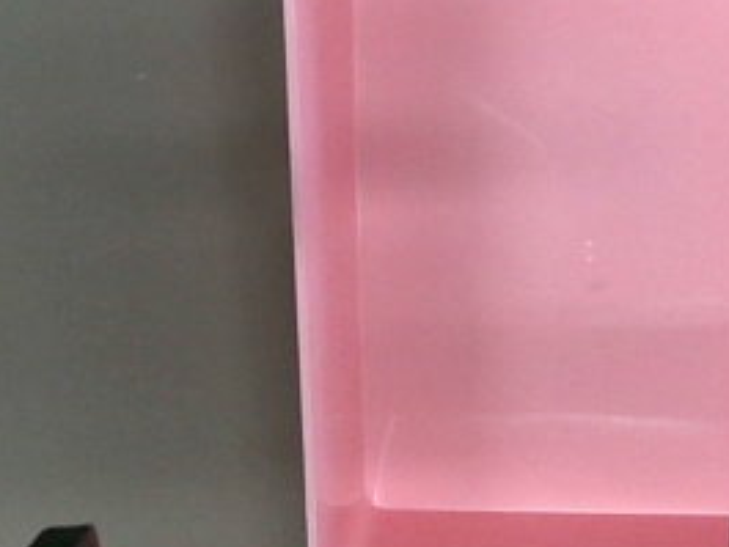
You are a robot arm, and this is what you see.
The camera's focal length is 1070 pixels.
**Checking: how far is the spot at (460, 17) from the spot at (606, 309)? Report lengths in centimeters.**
15.9 centimeters.

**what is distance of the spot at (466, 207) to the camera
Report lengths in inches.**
19.7 inches.

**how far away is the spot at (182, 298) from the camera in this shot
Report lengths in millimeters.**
536 millimeters.

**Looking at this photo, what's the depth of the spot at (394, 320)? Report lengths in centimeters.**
53.1 centimeters.

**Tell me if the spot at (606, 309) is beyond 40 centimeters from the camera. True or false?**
True.

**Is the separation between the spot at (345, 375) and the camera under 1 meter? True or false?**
True.

